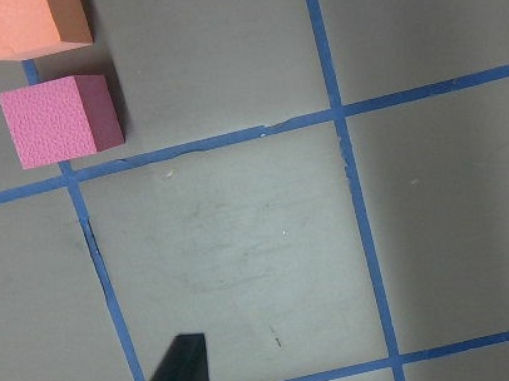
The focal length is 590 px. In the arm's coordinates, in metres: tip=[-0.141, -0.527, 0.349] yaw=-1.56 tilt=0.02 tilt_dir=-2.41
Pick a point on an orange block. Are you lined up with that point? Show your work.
Orange block: at (23, 4)
Spot straight below the gripper: (358, 151)
Offset right in the picture: about -0.242 m
Offset up in the picture: about 0.121 m
Picture right, in the arm's axes = (cos(yaw), sin(yaw)) = (cos(-1.56), sin(-1.56)) = (0.011, -1.000)
Picture up, in the arm's axes = (-sin(yaw), cos(yaw)) = (1.000, 0.011)
Move = offset right * picture right + offset up * picture up = -0.242 * (0.011, -1.000) + 0.121 * (1.000, 0.011) = (0.118, 0.243) m
Target = tip + move = (-0.141, -0.527) + (0.118, 0.243) = (-0.023, -0.284) m
Length of the move = sqrt(0.118^2 + 0.243^2) = 0.270 m
Lined up (within 0.02 m)? 0.270 >= 0.02, so no
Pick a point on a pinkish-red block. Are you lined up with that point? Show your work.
Pinkish-red block: at (62, 118)
Spot straight below the gripper: (358, 151)
Offset right in the picture: about -0.226 m
Offset up in the picture: about 0.037 m
Picture right, in the arm's axes = (cos(yaw), sin(yaw)) = (cos(-1.56), sin(-1.56)) = (0.011, -1.000)
Picture up, in the arm's axes = (-sin(yaw), cos(yaw)) = (1.000, 0.011)
Move = offset right * picture right + offset up * picture up = -0.226 * (0.011, -1.000) + 0.037 * (1.000, 0.011) = (0.035, 0.226) m
Target = tip + move = (-0.141, -0.527) + (0.035, 0.226) = (-0.106, -0.301) m
Length of the move = sqrt(0.035^2 + 0.226^2) = 0.229 m
Lined up (within 0.02 m)? 0.229 >= 0.02, so no
